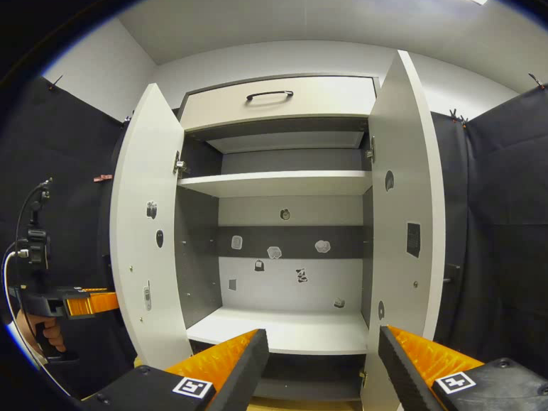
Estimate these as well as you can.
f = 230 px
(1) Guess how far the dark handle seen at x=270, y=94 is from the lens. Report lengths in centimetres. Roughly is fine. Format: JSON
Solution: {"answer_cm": 47}
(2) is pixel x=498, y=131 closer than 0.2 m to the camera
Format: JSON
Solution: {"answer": false}
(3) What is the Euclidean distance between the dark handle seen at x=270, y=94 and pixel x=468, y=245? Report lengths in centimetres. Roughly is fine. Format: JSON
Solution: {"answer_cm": 108}
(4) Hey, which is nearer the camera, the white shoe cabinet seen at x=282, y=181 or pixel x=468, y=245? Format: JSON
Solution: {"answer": "white shoe cabinet seen at x=282, y=181"}
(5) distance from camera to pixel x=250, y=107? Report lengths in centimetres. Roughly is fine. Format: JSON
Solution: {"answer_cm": 47}
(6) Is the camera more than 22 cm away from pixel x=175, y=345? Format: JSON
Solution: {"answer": true}
